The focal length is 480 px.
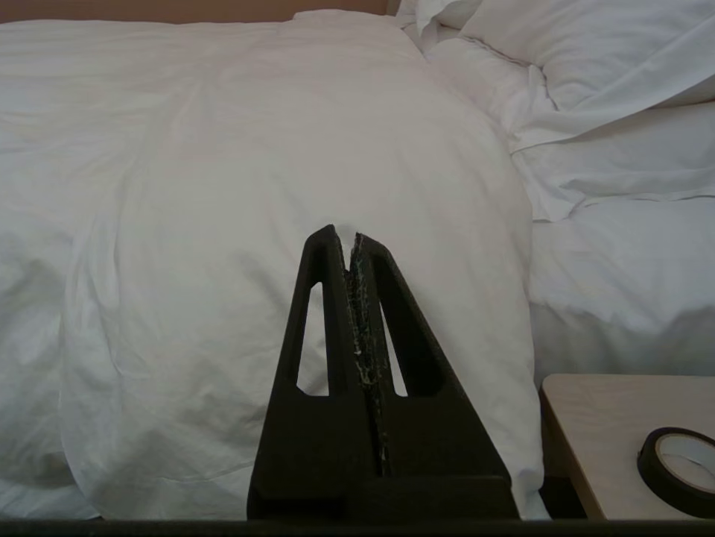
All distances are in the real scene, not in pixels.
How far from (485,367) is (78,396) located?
1.038 feet

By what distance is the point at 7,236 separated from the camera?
0.406 meters

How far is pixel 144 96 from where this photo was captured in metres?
0.699

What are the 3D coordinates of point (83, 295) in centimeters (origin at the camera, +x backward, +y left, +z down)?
(-38.5, 22.9, 2.3)

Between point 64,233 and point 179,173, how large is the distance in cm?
11.8

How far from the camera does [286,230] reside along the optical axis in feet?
1.174

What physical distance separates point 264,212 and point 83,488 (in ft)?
0.886

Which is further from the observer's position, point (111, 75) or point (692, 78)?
point (111, 75)

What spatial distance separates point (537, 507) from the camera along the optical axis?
0.339 metres

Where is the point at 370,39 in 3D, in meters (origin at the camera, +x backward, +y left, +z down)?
(-1.022, -0.025, -0.482)

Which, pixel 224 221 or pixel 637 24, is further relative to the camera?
pixel 637 24

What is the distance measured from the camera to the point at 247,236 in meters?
0.357

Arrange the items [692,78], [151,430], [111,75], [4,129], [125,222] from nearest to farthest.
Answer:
1. [151,430]
2. [125,222]
3. [692,78]
4. [4,129]
5. [111,75]

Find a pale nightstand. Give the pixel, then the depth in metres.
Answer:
(602,417), 0.369 metres

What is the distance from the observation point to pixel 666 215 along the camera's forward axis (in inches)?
19.34

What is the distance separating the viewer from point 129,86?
78.9cm

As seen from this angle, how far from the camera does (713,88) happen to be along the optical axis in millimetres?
494

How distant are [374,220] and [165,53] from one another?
1.012 m
